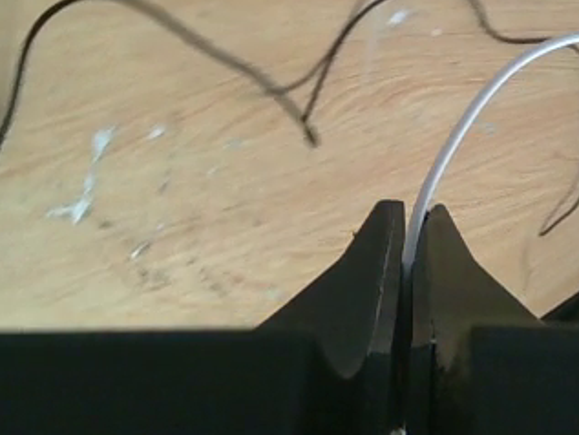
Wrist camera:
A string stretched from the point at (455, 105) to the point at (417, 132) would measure 39 mm.
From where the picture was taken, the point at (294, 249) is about 379 mm away.
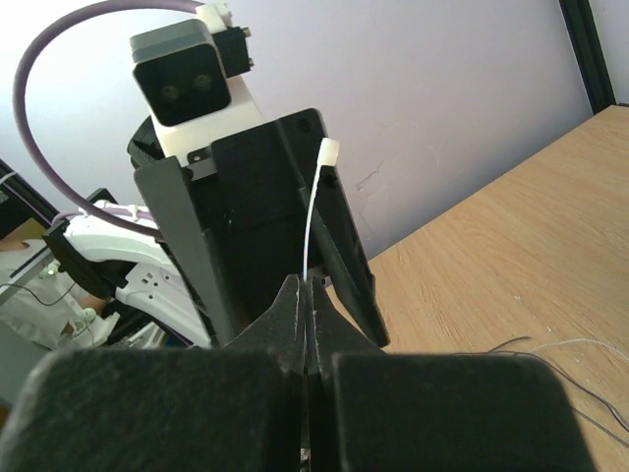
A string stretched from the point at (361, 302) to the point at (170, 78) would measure 140 mm.
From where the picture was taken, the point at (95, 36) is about 638 mm away.
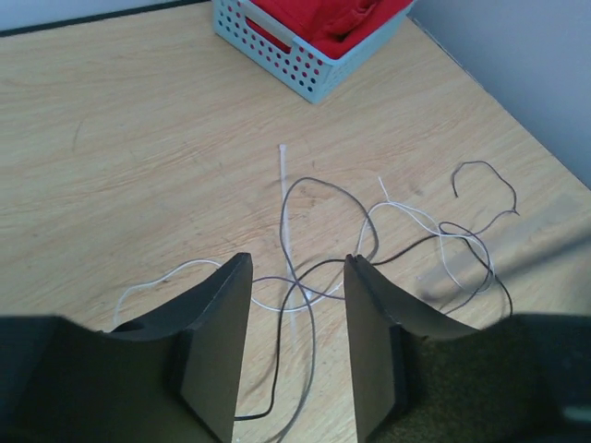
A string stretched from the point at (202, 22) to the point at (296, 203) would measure 323 mm.
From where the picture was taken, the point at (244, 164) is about 434 mm away.
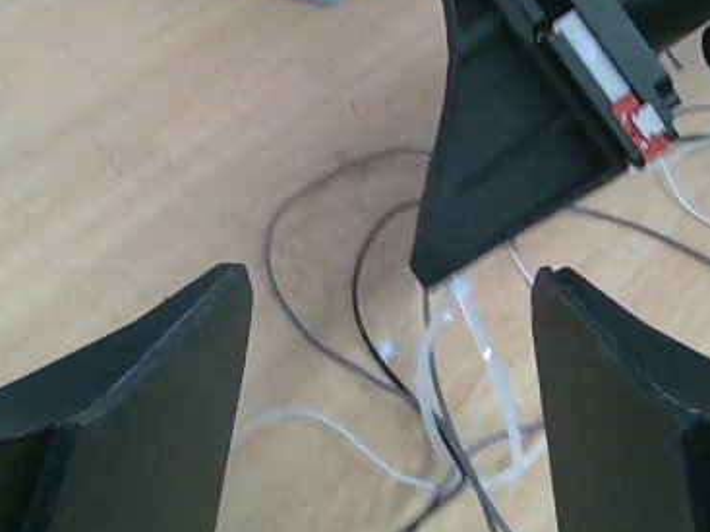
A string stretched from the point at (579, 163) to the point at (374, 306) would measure 166 mm.
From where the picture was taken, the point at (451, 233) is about 261 mm away.
